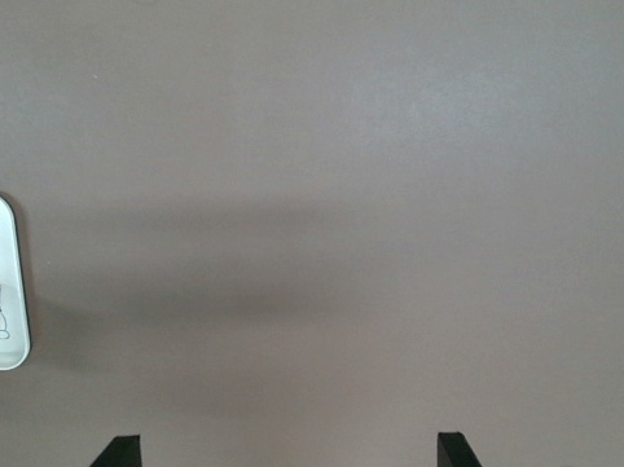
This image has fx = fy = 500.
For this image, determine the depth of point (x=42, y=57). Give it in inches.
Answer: ~22.0 inches
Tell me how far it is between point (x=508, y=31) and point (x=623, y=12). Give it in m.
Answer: ~0.115 meters
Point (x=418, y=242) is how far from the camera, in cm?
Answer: ~55.9 centimeters
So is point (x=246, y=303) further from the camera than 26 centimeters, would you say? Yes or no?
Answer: Yes
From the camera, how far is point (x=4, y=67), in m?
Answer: ~0.563 meters
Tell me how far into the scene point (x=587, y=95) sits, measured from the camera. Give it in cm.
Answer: ~52.1 centimeters
